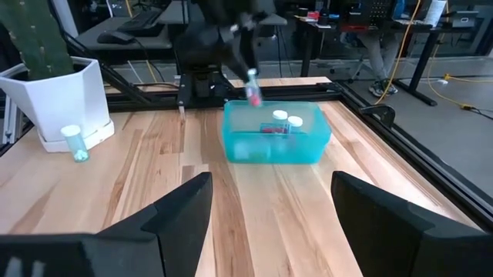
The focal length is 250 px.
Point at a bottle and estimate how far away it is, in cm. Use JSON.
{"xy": [71, 131], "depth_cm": 39.0}
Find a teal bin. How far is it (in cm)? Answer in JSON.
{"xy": [264, 141], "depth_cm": 40.8}
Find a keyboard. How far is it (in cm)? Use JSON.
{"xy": [142, 26], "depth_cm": 95.0}
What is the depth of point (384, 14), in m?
2.108
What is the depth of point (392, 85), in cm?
299.5
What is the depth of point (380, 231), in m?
0.072
